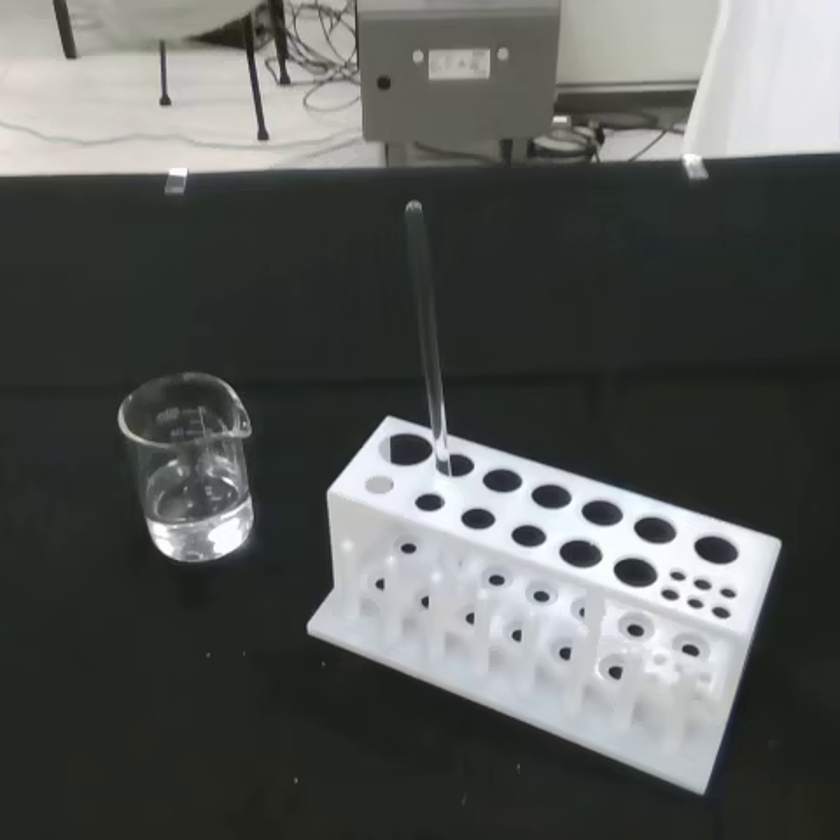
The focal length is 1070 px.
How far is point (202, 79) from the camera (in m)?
2.996
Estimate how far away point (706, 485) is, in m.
0.704
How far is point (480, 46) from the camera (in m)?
2.359
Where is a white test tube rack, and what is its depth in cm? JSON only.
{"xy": [546, 590], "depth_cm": 54.7}
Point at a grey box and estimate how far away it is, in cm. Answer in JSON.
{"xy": [457, 65], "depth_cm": 238.2}
